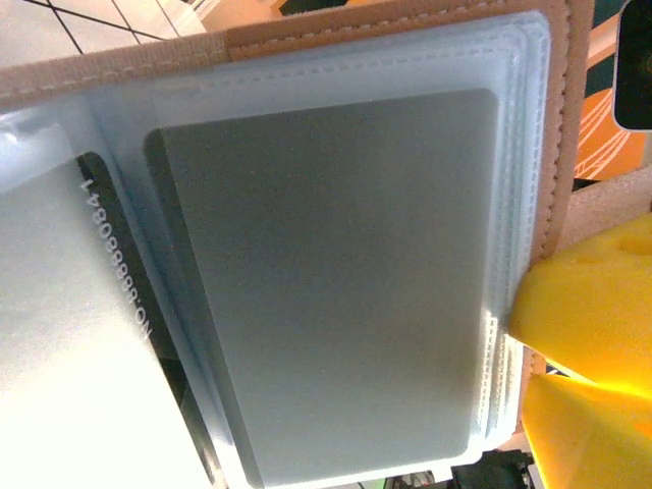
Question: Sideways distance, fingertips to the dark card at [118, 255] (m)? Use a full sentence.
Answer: The TCP must translate sideways to align with the dark card at [118, 255], by 0.040 m to the left.

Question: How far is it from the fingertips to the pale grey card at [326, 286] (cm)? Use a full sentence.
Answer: From the end effector fingertips to the pale grey card at [326, 286] it is 2.8 cm.

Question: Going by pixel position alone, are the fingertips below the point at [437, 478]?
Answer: No.

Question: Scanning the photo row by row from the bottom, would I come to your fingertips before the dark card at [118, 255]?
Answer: Yes.

